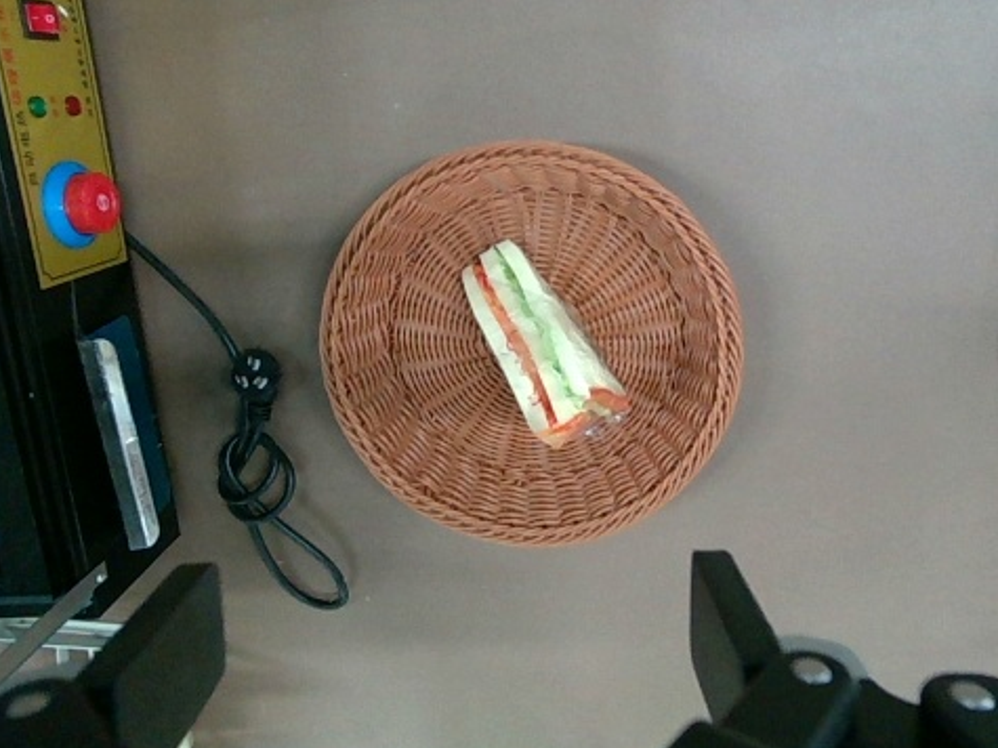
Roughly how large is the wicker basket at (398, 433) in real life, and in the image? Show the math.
Real span ≈ 29.3 cm
Edge pixels: (320, 344), (742, 344)
Span in the image = 742 - 320 = 422 px
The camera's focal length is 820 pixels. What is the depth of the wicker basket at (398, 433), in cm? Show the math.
Depth = focal length × real span / span in the image = 820 × 29.3 / 422 = 56.9 cm
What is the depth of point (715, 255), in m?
0.543
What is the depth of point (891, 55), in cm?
56.4
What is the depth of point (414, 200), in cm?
55.1
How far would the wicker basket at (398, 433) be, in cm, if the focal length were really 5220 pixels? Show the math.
Depth = focal length × real span / span in the image = 5220 × 29.3 / 422 = 362.4 cm
